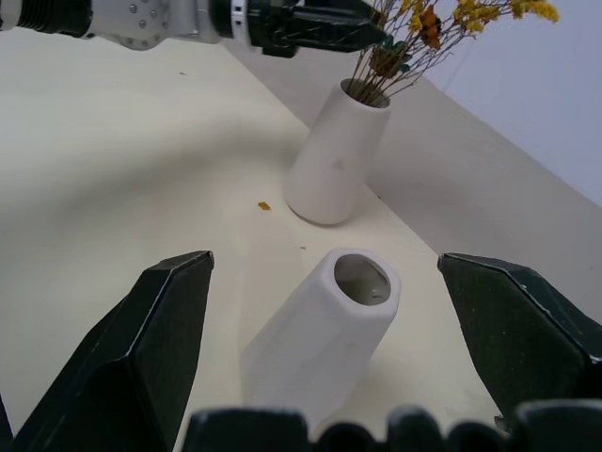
Between the spot at (462, 308) and the spot at (160, 24), the one that comes first in depth is the spot at (462, 308).
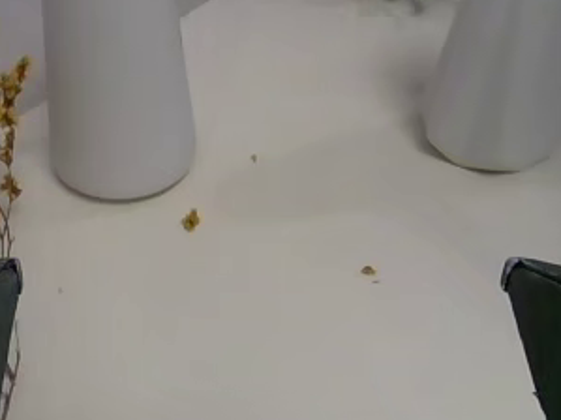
Between the spot at (224, 197) and the spot at (280, 372), the one that comes first in depth is the spot at (280, 372).
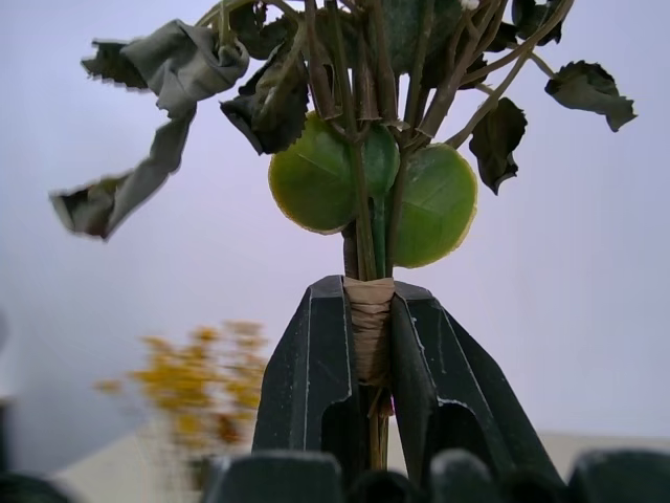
Between the spot at (401, 241) and the spot at (281, 371), the one that comes first in depth is the spot at (281, 371).
